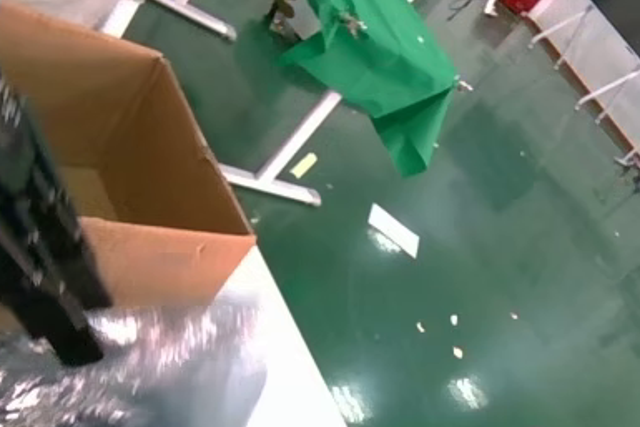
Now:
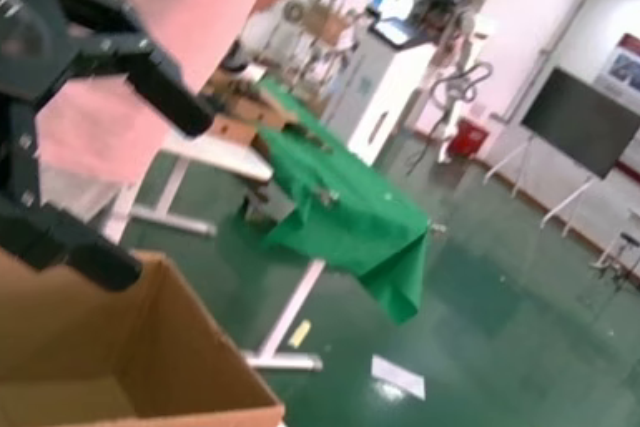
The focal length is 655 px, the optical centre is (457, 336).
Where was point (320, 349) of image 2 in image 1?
[321, 185]
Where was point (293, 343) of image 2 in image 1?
[295, 173]
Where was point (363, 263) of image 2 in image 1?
[380, 106]
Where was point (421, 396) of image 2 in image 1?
[413, 254]
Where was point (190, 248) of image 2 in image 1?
[206, 48]
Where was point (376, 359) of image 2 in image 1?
[375, 208]
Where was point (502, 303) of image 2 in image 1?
[516, 179]
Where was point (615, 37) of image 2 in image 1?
out of view
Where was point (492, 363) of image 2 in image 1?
[492, 237]
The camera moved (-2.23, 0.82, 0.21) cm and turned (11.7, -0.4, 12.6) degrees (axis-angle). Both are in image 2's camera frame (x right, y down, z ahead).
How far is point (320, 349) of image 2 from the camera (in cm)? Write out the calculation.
Match in image 1: (321, 185)
Lens distortion: small
With the camera's turn undone = (321, 185) rotated by (-11.7, 0.4, -12.6) degrees = (314, 352)
Shift in x = 314 − 320 = -6 px, too small to triangulate
Depth ≈ 259.4 cm
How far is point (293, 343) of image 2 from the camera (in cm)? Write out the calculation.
Match in image 1: (295, 173)
Lens distortion: small
With the camera's turn undone = (295, 173) rotated by (-11.7, 0.4, -12.6) degrees = (287, 346)
Shift in x = 287 − 293 = -6 px, too small to triangulate
Depth ≈ 249.7 cm
